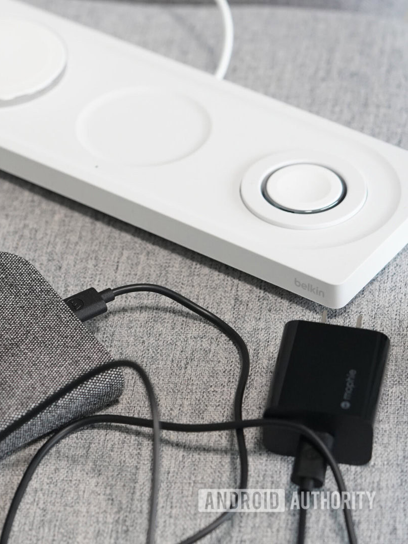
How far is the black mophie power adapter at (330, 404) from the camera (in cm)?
75.8
